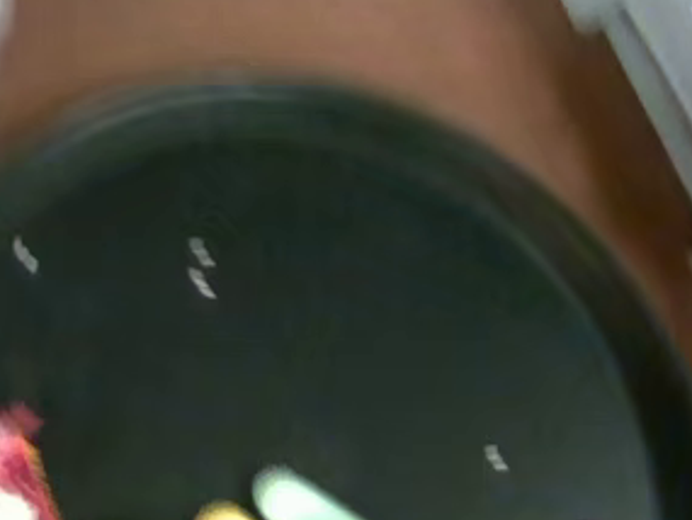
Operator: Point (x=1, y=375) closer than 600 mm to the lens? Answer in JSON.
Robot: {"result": true}
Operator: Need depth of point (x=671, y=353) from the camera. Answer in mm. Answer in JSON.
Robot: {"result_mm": 402}
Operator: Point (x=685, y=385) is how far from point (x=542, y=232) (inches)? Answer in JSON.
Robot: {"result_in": 3.7}
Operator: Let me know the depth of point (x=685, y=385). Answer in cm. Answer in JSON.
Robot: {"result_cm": 39.7}
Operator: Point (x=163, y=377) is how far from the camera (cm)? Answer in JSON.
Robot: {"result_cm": 31.5}
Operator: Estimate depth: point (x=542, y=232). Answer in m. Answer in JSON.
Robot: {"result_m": 0.414}
